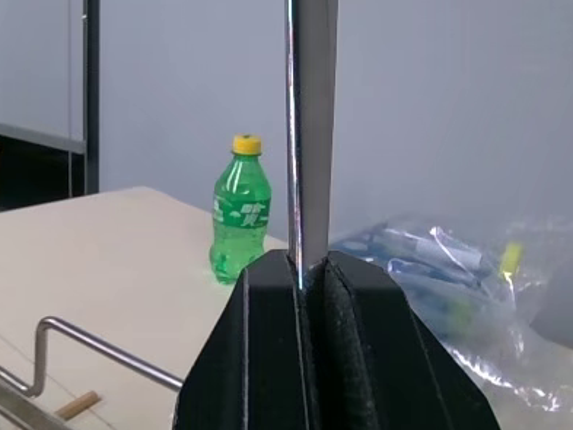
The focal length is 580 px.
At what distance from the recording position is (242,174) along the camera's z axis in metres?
0.594

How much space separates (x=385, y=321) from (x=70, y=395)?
1.321ft

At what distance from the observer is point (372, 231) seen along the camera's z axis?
57.4 centimetres

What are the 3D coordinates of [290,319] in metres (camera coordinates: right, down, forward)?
(0.000, 0.013, 0.071)

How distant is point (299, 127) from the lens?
0.087m

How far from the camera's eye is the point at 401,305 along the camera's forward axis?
75mm

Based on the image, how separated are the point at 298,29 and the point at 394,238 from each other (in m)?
0.485

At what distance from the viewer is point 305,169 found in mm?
88

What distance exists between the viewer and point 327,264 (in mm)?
86

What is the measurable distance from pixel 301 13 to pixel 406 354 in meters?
0.047

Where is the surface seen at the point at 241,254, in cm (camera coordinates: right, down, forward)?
(-5.0, 4.3, 62.8)

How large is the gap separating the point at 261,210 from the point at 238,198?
0.030m

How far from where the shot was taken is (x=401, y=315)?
0.241 ft

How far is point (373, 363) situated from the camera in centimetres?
6.6

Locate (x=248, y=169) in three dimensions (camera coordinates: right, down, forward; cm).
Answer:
(-4.0, -4.6, 59.6)

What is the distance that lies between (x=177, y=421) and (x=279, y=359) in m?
0.013

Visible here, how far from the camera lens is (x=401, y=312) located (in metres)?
0.074
